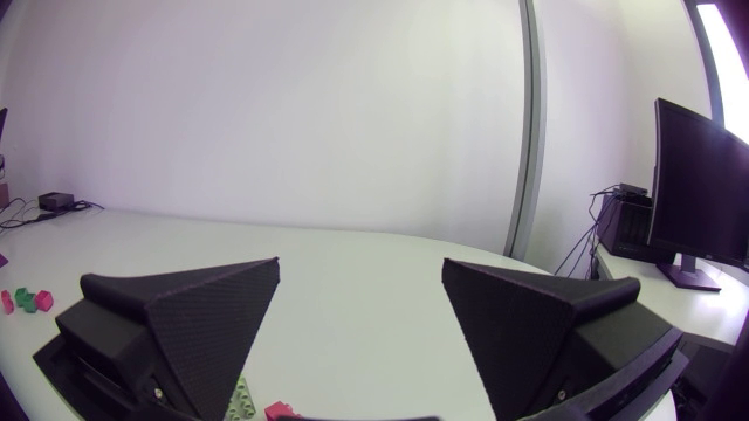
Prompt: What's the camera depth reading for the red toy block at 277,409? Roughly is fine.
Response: I'd estimate 17 centimeters.

